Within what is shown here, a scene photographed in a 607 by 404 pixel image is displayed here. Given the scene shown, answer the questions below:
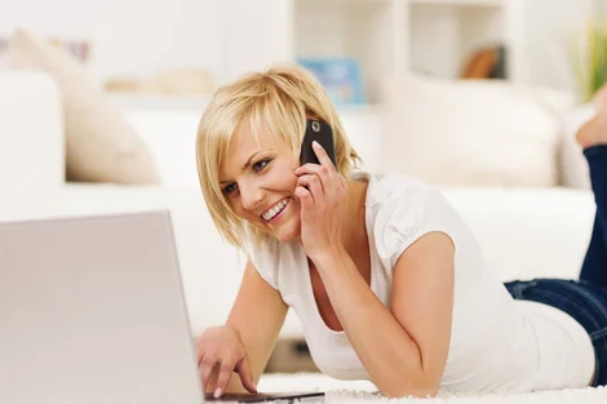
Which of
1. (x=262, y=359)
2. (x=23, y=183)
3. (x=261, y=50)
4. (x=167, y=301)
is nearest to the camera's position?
(x=167, y=301)

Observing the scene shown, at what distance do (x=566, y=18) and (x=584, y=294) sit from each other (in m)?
3.47

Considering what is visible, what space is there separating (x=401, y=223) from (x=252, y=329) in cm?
30

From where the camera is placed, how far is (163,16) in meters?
4.68

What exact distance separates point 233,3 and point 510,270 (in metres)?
2.44

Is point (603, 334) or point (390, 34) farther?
point (390, 34)

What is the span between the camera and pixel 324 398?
1.50m

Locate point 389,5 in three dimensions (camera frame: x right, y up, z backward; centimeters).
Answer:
(35, 80, -460)

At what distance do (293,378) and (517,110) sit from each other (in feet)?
4.77

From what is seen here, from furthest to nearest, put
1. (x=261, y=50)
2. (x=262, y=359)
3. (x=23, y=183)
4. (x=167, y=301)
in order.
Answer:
1. (x=261, y=50)
2. (x=23, y=183)
3. (x=262, y=359)
4. (x=167, y=301)

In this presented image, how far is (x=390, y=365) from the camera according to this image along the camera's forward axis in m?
1.41

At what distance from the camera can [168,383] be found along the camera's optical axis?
50.4 inches

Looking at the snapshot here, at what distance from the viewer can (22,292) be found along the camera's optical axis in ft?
4.41

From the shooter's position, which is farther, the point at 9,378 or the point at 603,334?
the point at 603,334

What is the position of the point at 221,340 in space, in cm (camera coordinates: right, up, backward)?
(-11, -19, -155)

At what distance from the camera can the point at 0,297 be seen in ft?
4.50

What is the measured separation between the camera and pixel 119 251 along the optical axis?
4.10 ft

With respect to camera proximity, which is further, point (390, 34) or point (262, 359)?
point (390, 34)

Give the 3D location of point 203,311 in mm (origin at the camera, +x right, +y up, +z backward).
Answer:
(-217, -238, -2452)

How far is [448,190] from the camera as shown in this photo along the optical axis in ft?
9.04

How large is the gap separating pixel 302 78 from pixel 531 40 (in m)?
3.73

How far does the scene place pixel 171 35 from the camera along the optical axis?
4.68 metres

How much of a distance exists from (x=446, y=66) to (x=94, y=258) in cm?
386
